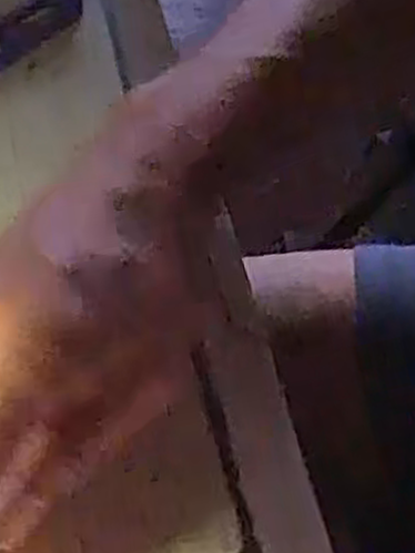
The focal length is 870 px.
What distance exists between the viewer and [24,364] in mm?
216

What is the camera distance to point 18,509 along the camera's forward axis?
0.240 metres

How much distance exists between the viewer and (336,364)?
1.649 feet

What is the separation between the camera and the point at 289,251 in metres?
0.559

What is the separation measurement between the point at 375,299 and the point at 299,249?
0.237ft

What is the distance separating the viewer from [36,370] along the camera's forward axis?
0.217m

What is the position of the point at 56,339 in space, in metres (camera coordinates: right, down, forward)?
(-0.039, 0.016, 0.221)

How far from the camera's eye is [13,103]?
1.115 feet

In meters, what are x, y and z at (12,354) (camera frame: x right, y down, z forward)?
(-0.049, 0.019, 0.217)

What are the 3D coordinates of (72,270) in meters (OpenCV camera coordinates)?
(-0.036, -0.002, 0.231)

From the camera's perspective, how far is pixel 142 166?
0.835 feet

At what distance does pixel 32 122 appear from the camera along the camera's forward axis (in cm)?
33.6

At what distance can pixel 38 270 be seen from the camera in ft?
0.764
